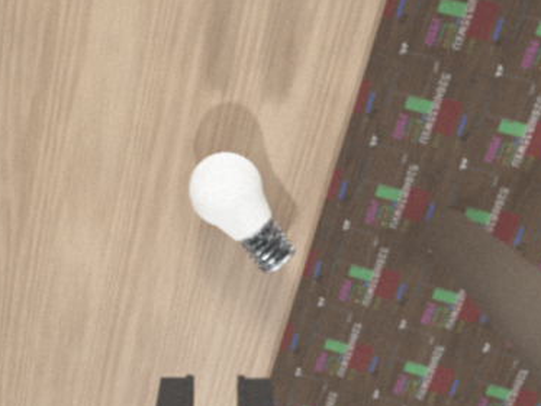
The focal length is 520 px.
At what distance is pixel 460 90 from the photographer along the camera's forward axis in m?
0.943

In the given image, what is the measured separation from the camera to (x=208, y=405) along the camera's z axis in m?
0.193

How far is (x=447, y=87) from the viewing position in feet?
3.092

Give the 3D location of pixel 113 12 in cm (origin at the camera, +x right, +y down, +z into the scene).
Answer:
(-5.0, -6.1, 16.2)

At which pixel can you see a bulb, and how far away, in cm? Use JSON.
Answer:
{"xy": [240, 208], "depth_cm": 15.4}

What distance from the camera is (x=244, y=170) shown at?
0.155 meters

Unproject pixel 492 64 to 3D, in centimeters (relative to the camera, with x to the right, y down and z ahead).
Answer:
(37.0, -23.4, 93.2)

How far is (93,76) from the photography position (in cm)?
16.7

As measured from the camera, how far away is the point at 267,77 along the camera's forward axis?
16.6cm

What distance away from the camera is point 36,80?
168mm

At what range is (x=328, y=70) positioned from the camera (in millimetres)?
165
